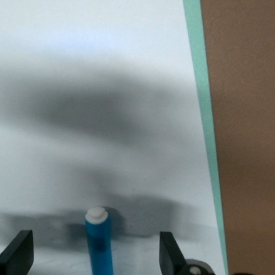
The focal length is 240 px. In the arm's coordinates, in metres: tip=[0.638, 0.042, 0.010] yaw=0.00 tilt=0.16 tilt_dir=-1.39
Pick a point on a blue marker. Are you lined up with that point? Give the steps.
Blue marker: pixel (100, 257)
Spot straight below the gripper: (98, 240)
Error right in the image ≈ 0.001 m
Error up in the image ≈ -0.014 m
Image right, in the arm's axes = (cos(yaw), sin(yaw)) = (cos(0.00), sin(0.00)) = (1.000, 0.000)
Image up, in the arm's axes = (-sin(yaw), cos(yaw)) = (0.000, 1.000)
Move = error right × image right + error up × image up = 0.001 × (1.000, 0.000) + (-0.014) × (0.000, 1.000) = (0.001, -0.014) m
Target = tip + move = (0.638, 0.042) + (0.001, -0.014) = (0.639, 0.028) m
Distance to move = √(0.001² + (-0.014)²) = 0.014 m
Lined up (within 0.02 m)? 0.014 < 0.02, so yes
